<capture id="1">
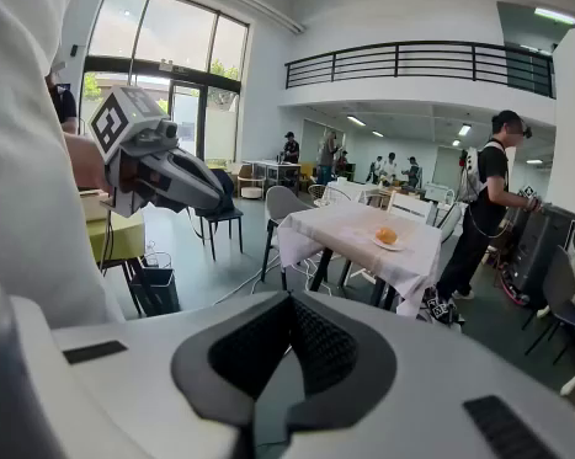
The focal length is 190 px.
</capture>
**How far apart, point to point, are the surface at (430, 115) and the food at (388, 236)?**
447 centimetres

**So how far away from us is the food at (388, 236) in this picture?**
74 centimetres

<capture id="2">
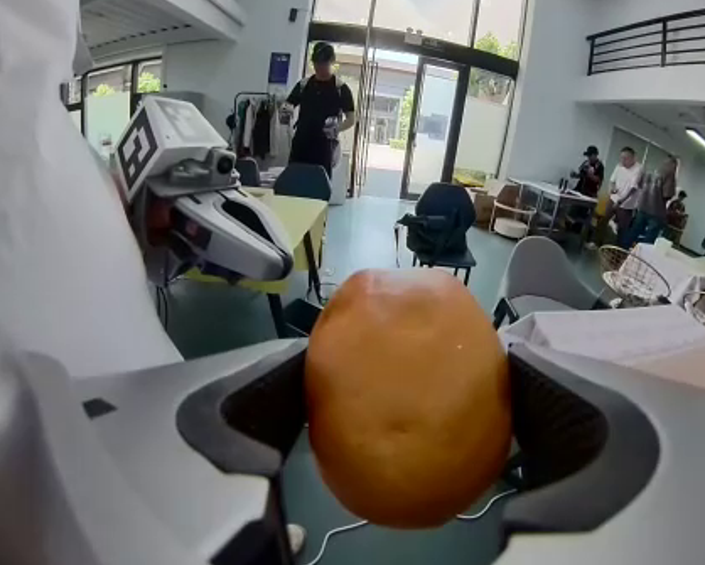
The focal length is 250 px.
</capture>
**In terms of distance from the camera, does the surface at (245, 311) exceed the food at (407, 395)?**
yep

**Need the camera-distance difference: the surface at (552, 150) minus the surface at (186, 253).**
282 centimetres

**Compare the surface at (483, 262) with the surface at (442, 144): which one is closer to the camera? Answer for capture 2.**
the surface at (483, 262)

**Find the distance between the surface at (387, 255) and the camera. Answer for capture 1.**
68 centimetres

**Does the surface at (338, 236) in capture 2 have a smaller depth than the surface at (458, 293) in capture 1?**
nope

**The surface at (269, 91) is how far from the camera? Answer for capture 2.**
308 centimetres

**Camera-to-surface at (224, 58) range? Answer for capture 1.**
323 centimetres

